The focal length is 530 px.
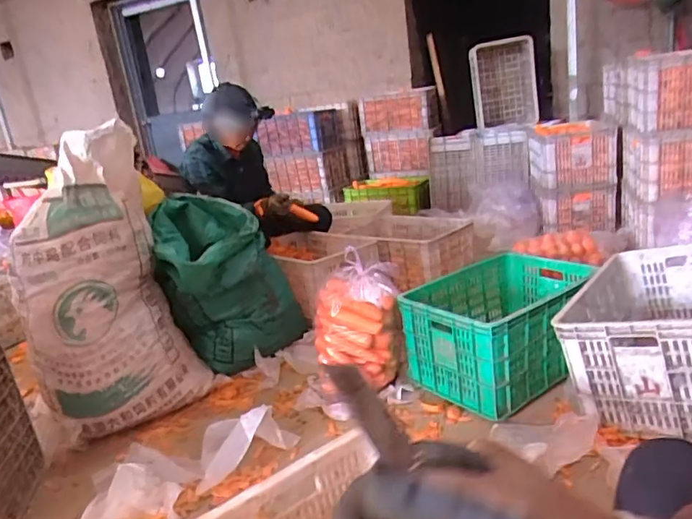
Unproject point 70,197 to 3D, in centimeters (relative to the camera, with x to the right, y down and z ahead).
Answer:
(-69.3, -15.6, 138.7)

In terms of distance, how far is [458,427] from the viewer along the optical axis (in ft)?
4.094

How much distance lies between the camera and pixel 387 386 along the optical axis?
142.6 cm

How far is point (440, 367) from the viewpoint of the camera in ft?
4.465

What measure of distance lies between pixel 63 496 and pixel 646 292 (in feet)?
5.109

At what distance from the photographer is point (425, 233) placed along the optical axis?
252.5cm

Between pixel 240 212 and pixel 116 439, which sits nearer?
pixel 116 439

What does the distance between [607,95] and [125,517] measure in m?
2.611

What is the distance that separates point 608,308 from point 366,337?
2.227ft

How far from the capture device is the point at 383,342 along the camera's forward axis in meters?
1.384

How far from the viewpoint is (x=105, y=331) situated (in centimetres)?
140.8

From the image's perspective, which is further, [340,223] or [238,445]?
[340,223]

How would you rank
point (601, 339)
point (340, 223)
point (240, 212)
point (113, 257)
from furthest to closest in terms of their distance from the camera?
point (340, 223), point (240, 212), point (113, 257), point (601, 339)

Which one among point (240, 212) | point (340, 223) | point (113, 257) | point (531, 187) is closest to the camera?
point (113, 257)

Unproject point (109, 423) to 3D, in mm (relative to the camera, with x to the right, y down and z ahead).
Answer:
(-605, 421, 1404)

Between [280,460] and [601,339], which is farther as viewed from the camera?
[280,460]

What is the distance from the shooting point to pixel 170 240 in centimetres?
171.4

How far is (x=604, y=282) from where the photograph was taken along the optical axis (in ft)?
4.515

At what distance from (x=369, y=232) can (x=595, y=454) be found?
156.0 centimetres

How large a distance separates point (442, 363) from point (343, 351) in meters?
0.260

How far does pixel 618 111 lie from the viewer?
7.627 feet

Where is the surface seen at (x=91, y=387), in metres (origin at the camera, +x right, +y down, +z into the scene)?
(-0.638, 0.323, 1.378)

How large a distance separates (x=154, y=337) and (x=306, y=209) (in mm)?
871
